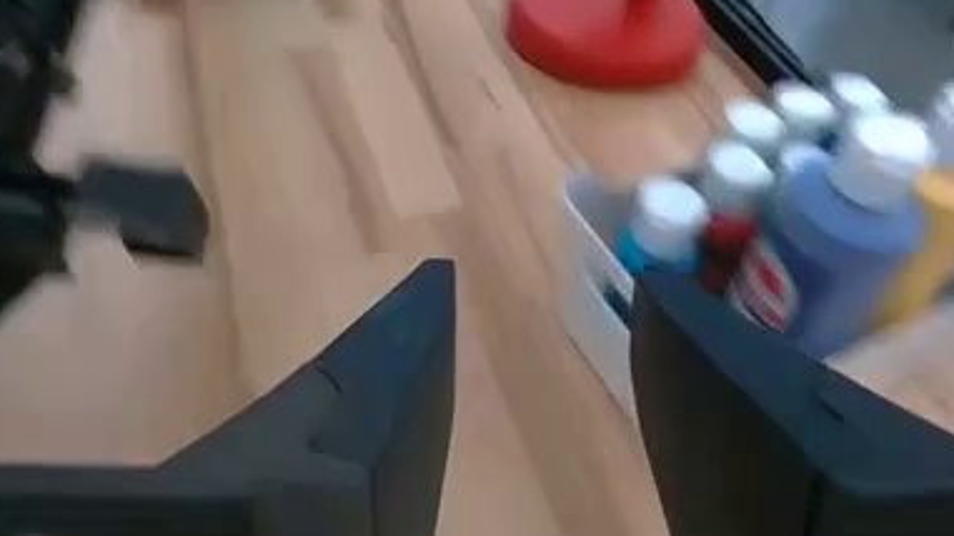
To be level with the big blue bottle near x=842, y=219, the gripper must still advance 16.6 cm.
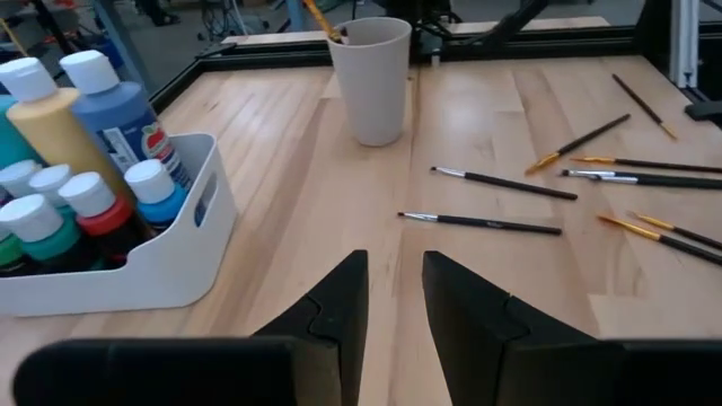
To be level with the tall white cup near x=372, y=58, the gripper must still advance 26.6 cm.
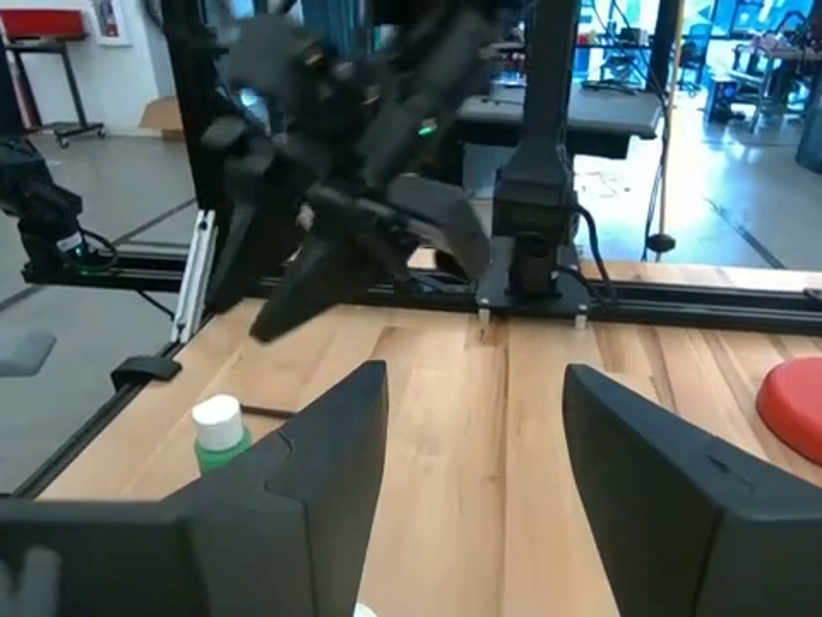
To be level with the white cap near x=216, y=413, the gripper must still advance 19.0 cm.
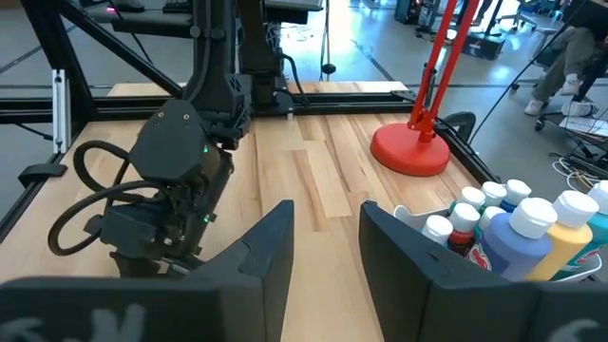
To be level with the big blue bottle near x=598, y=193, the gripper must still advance 17.0 cm.
